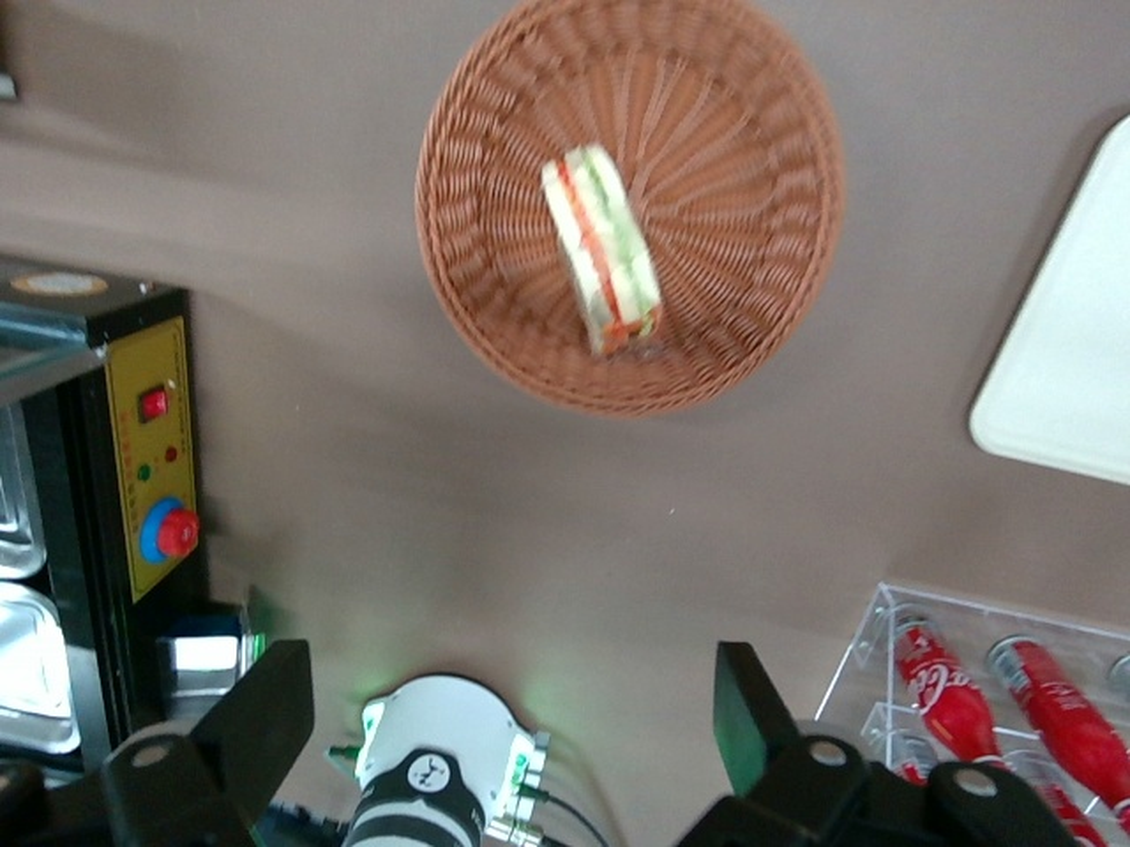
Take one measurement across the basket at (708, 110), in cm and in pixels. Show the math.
Physical size ≈ 29.3 cm
Opposite edges: (417, 208), (841, 208)
Size in the image = 841 − 417 = 424 px
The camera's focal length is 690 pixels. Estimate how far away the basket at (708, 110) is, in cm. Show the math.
Distance = focal length × physical size / size in the image = 690 × 29.3 / 424 = 47.7 cm
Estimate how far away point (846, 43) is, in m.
0.47
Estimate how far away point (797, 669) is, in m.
0.68
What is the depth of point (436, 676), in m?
0.70
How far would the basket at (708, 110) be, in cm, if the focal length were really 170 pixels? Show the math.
Distance = focal length × physical size / size in the image = 170 × 29.3 / 424 = 11.7 cm
